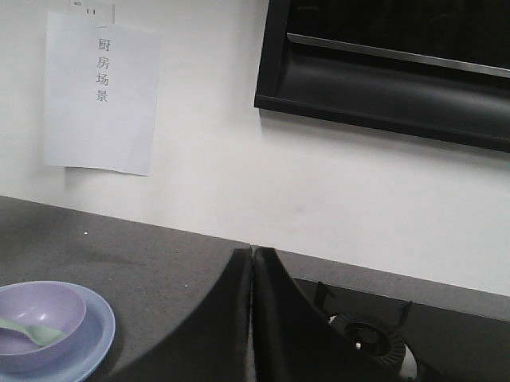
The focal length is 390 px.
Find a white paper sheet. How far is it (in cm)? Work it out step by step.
Position in the image: (101, 68)
Endpoints: (93, 167), (105, 26)
Apparent size = sqrt((105 - 93)^2 + (167 - 26)^2) = 142 px
True size: about 28.0 cm
Depth = focal length * true size / apparent size = 390 * 28.0 / 142 = 76.9 cm
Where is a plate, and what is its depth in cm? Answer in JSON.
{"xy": [85, 354], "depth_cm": 48.6}
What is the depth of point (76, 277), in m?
0.655
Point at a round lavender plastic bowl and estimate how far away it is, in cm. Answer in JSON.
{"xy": [36, 302], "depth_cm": 56.6}
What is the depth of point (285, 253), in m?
0.837
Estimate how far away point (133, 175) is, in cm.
84.0
